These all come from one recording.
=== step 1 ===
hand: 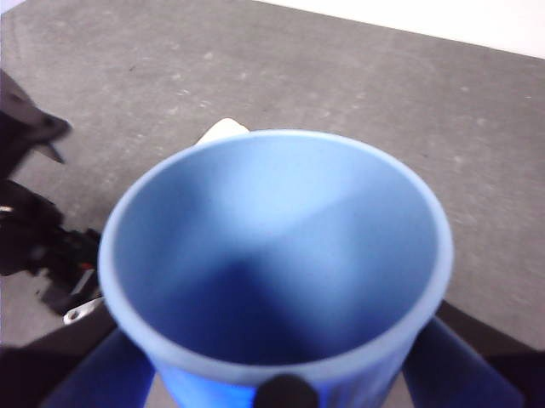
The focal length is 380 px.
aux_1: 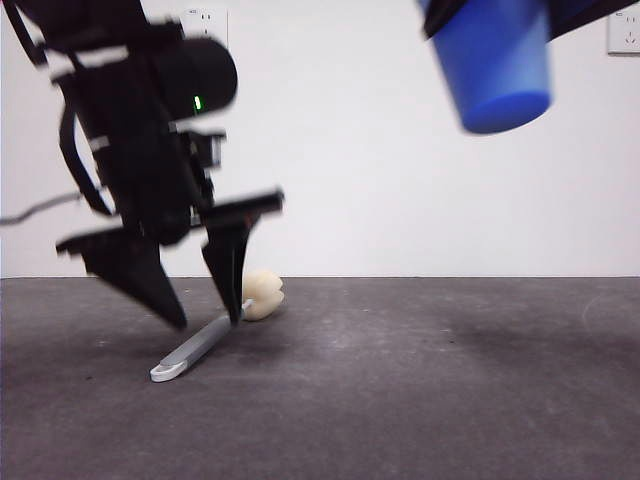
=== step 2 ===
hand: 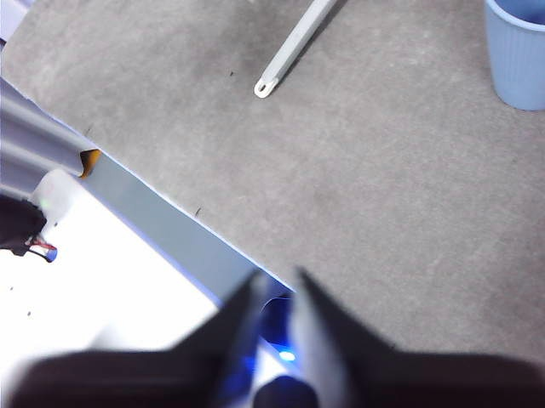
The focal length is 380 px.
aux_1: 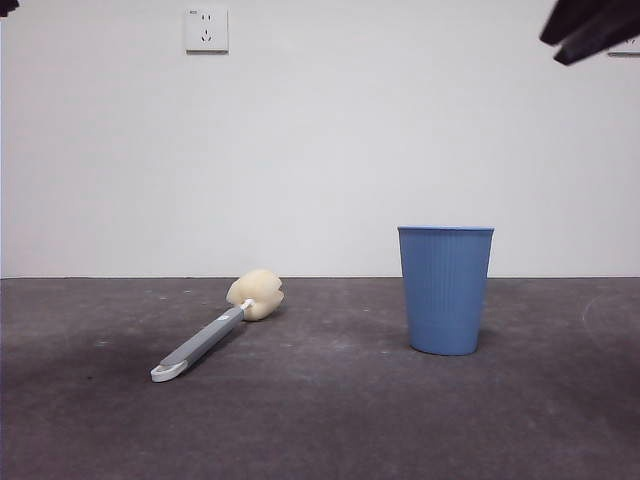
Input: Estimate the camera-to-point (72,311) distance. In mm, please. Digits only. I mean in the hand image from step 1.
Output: 356
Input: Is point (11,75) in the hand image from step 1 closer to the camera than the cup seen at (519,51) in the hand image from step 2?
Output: no
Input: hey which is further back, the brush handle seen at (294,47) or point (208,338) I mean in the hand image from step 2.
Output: brush handle seen at (294,47)
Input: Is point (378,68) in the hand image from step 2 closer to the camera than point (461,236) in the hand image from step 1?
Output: yes
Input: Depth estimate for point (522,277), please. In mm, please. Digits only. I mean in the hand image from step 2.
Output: 257
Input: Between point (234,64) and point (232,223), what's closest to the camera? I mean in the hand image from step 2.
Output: point (232,223)
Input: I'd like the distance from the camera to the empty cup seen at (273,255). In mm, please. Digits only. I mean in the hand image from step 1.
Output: 131
